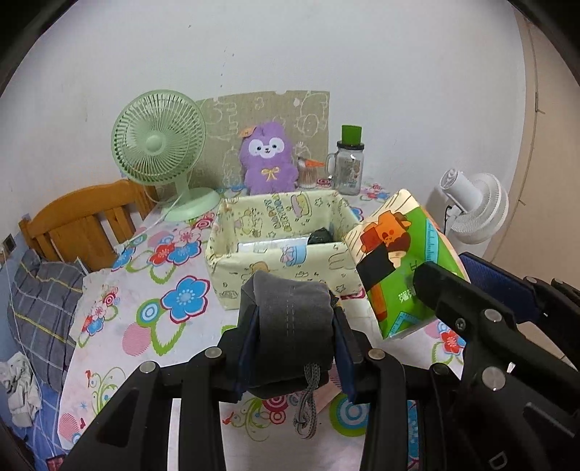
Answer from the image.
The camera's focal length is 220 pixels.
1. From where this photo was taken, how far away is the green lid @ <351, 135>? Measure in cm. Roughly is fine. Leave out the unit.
49
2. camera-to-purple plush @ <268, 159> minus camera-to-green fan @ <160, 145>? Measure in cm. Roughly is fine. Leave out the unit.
17
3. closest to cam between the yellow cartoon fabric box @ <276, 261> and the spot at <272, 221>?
yellow cartoon fabric box @ <276, 261>
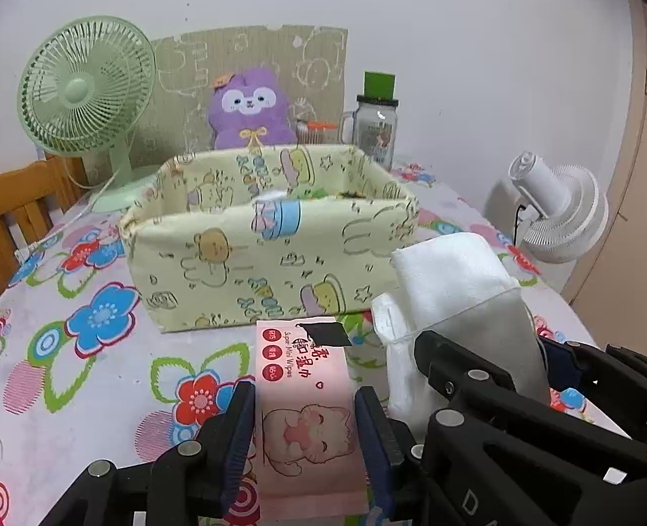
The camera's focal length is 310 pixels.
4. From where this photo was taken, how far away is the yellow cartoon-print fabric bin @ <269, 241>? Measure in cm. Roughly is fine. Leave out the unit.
18
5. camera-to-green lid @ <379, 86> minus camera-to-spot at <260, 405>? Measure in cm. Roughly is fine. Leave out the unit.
35
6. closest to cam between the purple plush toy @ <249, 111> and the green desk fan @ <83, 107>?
green desk fan
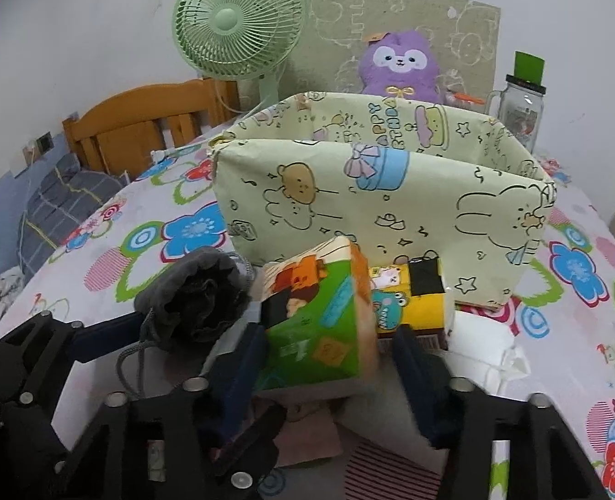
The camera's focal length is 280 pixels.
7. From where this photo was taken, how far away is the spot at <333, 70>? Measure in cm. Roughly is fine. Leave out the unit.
50
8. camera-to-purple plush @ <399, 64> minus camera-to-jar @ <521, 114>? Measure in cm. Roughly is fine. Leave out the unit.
6
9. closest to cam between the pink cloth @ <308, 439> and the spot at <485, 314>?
pink cloth @ <308, 439>
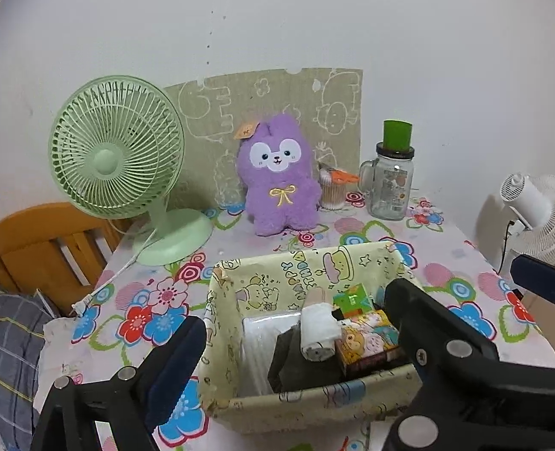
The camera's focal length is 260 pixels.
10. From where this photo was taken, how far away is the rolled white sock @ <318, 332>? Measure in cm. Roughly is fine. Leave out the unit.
21
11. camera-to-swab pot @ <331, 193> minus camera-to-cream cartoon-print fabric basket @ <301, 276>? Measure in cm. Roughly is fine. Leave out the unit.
23
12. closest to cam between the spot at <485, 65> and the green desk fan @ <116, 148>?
green desk fan @ <116, 148>
